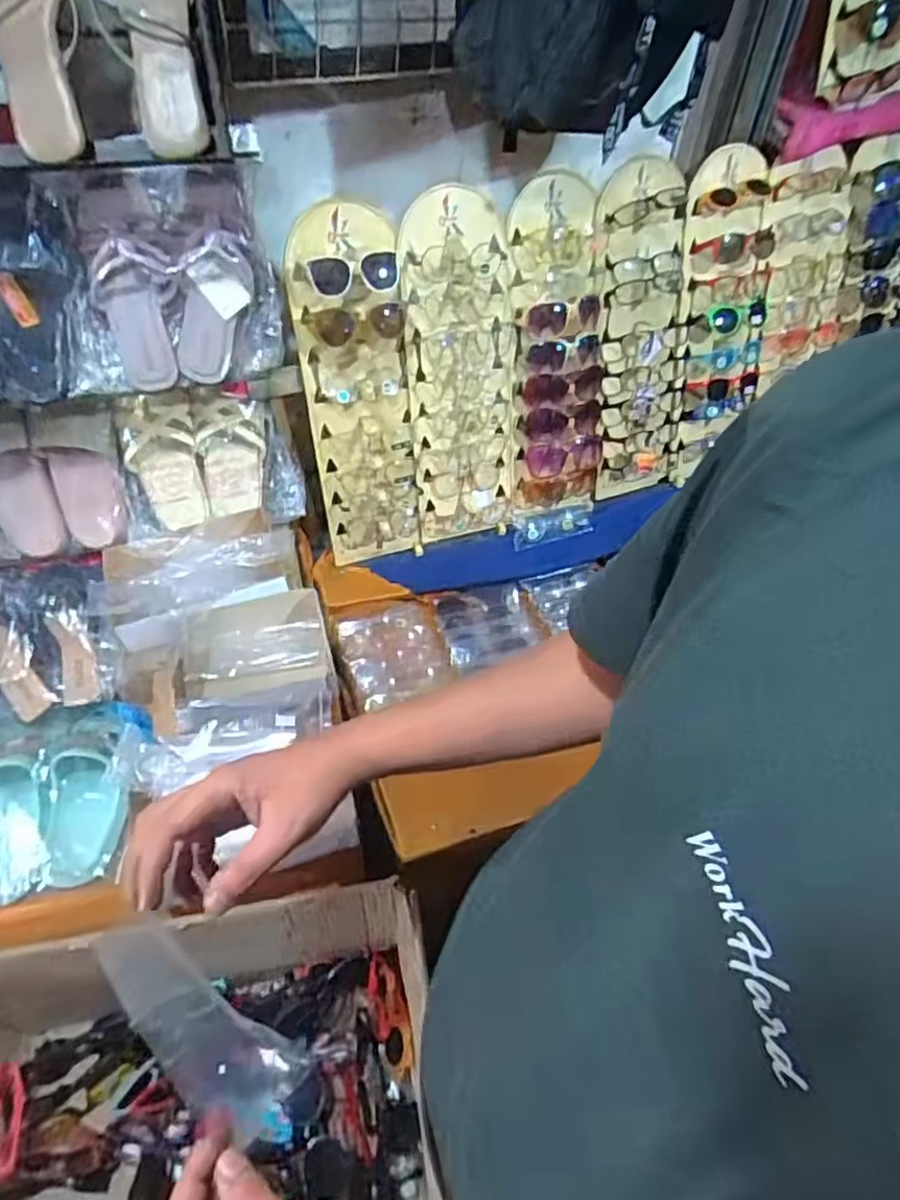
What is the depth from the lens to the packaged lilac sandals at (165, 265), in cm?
80.2
